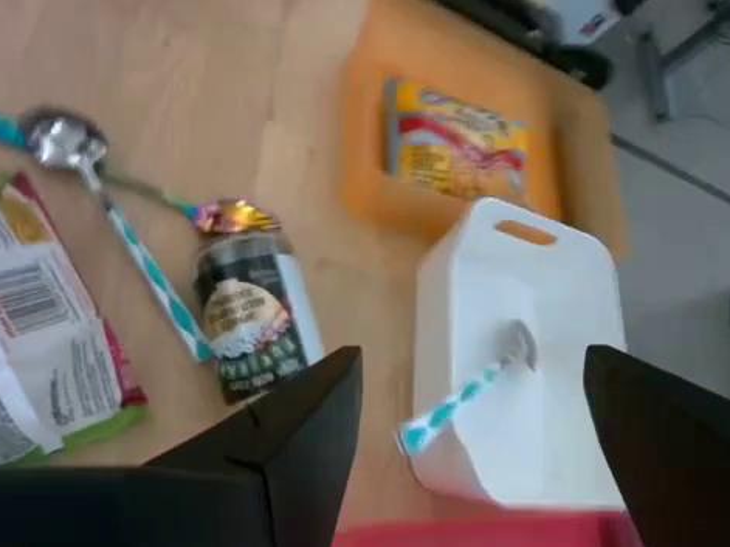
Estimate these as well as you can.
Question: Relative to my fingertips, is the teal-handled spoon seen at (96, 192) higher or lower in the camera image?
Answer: higher

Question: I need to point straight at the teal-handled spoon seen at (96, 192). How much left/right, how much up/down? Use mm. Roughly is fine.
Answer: 197 left, then 2 up

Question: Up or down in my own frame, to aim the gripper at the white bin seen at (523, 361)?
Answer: down

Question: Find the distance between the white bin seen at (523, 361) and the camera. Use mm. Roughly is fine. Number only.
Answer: 404

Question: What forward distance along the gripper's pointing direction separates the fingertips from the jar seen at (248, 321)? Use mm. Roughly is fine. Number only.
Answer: 132

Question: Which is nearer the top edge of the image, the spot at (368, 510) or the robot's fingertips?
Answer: the robot's fingertips

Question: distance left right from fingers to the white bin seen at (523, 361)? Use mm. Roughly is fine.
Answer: 68 right

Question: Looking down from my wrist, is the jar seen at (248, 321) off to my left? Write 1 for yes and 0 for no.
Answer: 1

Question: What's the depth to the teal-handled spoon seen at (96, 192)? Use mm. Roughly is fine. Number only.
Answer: 282

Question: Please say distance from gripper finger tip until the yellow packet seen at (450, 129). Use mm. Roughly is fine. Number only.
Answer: 317

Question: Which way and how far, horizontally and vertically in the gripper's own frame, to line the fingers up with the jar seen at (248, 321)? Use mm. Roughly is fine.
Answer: 99 left, then 53 down

